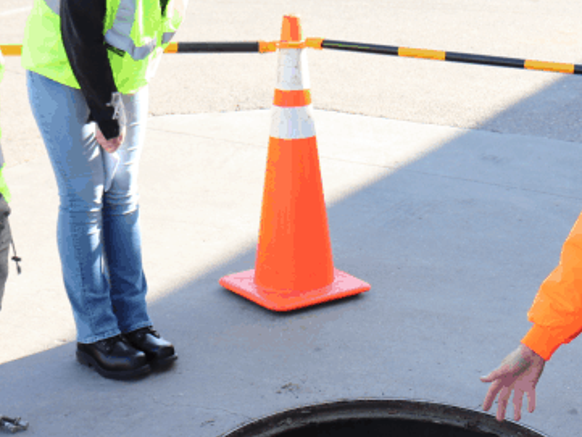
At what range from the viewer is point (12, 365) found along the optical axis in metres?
4.10

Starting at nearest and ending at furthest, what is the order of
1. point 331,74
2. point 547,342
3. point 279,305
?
point 547,342, point 279,305, point 331,74

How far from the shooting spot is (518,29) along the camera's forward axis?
955 cm

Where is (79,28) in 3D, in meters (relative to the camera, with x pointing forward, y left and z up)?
(3.64, 0.65, 0.59)

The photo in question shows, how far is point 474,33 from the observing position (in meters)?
9.39

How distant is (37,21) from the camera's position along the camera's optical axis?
3807 millimetres

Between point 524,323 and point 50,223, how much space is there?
7.43 feet

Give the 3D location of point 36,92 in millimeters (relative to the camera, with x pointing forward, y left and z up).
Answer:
(3842, 831, 411)

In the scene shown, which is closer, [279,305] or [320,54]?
[279,305]

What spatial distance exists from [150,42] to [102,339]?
1.04m

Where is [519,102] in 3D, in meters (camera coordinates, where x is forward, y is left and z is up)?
(7.57, -1.54, 0.78)

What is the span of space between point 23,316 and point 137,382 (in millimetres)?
737

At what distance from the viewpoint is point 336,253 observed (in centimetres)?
508

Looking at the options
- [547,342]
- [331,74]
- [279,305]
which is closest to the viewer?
[547,342]

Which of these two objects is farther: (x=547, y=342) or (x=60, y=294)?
(x=60, y=294)

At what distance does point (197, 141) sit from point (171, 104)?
2.96 ft

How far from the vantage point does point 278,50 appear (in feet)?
14.8

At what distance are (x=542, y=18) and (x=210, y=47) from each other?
224 inches

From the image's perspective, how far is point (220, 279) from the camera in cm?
478

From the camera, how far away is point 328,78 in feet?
26.8

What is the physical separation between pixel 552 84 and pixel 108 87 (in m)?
5.00

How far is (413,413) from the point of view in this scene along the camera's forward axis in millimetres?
3695
